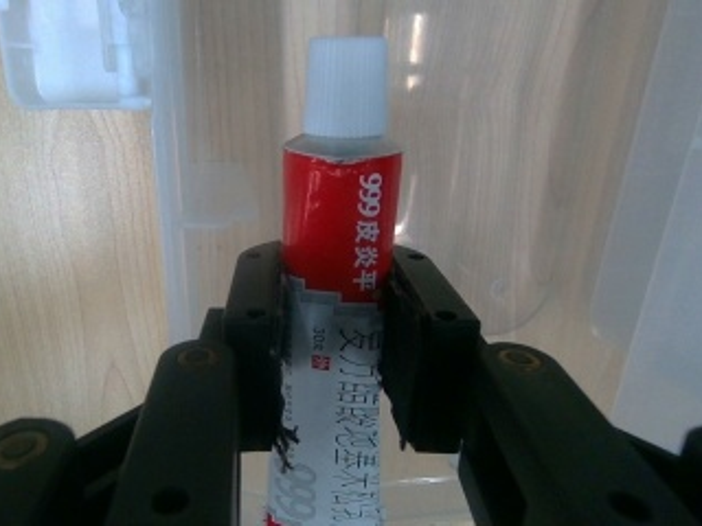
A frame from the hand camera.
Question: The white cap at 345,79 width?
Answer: Looks like 1.4 cm.

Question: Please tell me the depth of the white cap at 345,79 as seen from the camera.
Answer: The white cap at 345,79 sits about 8.3 cm away.

